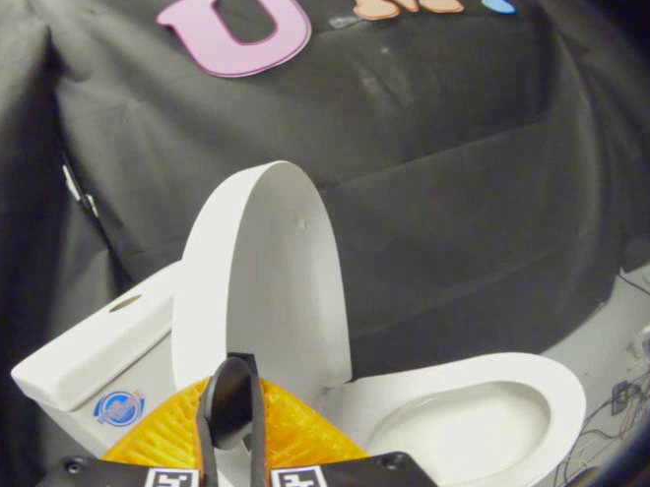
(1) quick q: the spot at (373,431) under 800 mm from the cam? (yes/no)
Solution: Yes
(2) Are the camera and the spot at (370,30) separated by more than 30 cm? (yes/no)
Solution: Yes
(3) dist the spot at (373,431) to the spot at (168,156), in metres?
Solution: It comes to 0.690 m.
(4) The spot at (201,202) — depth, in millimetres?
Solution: The depth is 639 mm.
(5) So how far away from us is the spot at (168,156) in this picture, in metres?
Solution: Its depth is about 0.608 m.
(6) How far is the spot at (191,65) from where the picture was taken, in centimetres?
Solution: Maybe 56.5 cm.
